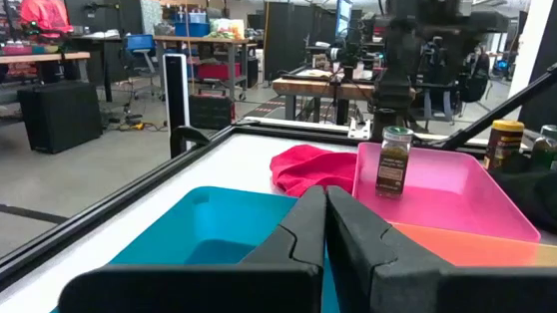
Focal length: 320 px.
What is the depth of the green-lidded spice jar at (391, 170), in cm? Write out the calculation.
True size ≈ 11.2 cm
Endpoints: (387, 197), (399, 127)
Size in pixels = √((399 − 387)² + (197 − 127)²) = 71 px
Distance = focal length × true size / size in pixels = 320 × 11.2 / 71 = 50.5 cm
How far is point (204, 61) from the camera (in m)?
4.15
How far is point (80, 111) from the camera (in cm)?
306.5
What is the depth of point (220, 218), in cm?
40.9
